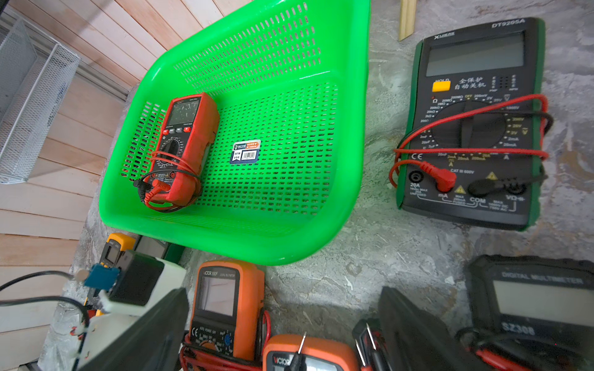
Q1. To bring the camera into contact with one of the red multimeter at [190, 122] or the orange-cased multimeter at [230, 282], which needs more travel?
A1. the red multimeter

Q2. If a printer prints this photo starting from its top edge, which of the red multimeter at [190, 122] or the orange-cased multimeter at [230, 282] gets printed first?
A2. the red multimeter

